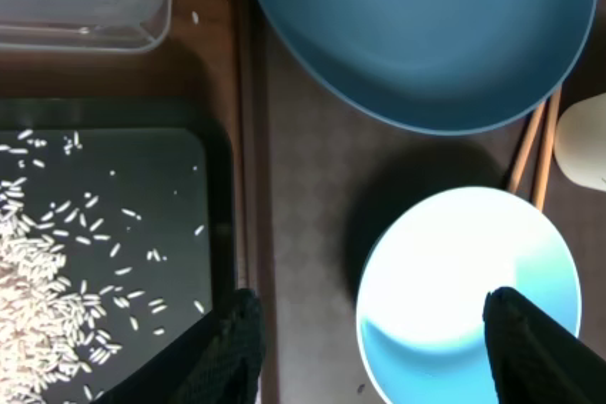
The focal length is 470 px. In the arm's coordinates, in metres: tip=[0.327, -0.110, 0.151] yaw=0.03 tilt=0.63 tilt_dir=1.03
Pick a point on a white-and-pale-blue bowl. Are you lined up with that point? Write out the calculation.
White-and-pale-blue bowl: at (466, 283)
Going straight down, the gripper lands at: (257, 230)
Offset right in the image ~ 0.121 m
Offset up in the image ~ -0.035 m
Image right, in the arm's axes = (cos(yaw), sin(yaw)) = (cos(0.03), sin(0.03)) = (1.000, 0.030)
Image up, in the arm's axes = (-sin(yaw), cos(yaw)) = (-0.030, 1.000)
Move = offset right * image right + offset up * image up = 0.121 * (1.000, 0.030) + (-0.035) * (-0.030, 1.000) = (0.122, -0.031) m
Goal = tip + move = (0.327, -0.110) + (0.122, -0.031) = (0.449, -0.141) m
Length of the move = sqrt(0.122**2 + (-0.031)**2) = 0.126 m
Lined up (within 0.02 m)? 0.126 >= 0.02, so no
